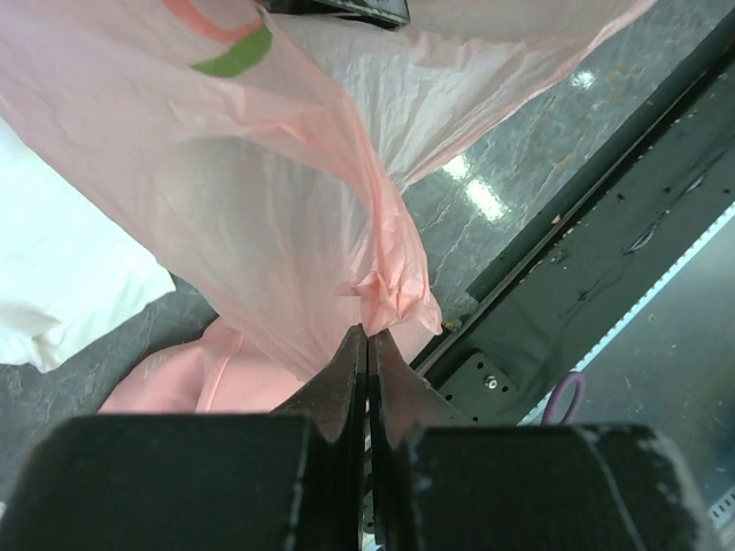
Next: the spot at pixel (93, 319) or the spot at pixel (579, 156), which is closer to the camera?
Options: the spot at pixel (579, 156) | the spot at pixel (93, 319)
the spot at pixel (93, 319)
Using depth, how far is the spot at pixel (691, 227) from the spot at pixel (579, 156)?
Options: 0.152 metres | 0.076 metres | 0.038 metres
0.152 metres
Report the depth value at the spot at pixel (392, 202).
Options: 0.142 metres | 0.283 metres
0.142 metres
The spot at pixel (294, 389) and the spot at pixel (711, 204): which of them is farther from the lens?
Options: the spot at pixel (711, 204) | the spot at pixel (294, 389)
the spot at pixel (711, 204)
